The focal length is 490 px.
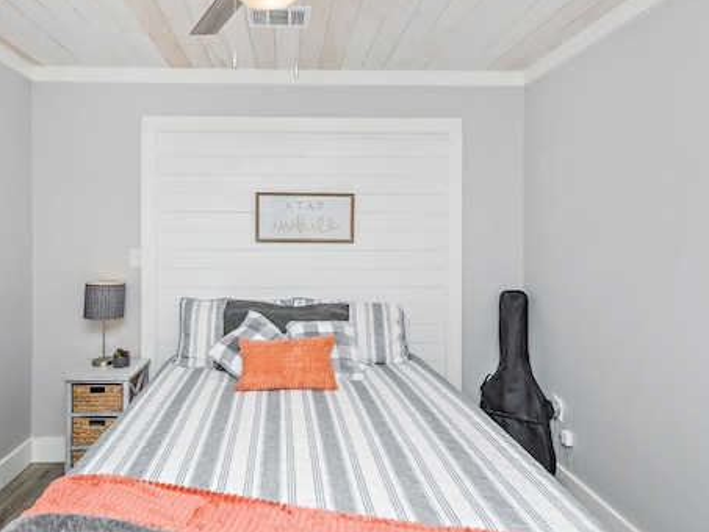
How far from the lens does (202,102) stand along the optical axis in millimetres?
3029

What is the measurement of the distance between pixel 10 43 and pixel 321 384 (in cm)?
249

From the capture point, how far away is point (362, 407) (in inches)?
84.1

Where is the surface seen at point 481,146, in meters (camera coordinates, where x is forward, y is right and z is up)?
(3.29, 0.81, 0.79)

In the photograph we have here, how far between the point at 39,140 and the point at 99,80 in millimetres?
534

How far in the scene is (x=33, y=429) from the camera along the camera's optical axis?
2.96 m

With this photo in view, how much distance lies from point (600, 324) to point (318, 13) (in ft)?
6.72

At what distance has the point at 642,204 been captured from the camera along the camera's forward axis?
2310 millimetres

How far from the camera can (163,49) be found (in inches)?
103

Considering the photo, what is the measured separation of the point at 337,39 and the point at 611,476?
2.56 meters

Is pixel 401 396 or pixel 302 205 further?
pixel 302 205

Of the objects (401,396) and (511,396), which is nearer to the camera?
(401,396)

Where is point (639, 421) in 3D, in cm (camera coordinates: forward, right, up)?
(236, 124, -68)

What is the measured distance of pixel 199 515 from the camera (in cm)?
122

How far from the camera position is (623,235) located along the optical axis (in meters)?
2.43

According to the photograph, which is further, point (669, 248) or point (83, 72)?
point (83, 72)

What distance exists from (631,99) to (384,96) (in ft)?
4.56

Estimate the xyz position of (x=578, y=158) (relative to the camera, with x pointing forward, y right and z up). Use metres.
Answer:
(2.75, 1.18, 0.58)

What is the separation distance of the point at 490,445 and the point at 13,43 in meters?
3.05

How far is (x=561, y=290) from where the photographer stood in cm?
295

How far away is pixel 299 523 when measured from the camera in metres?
1.23
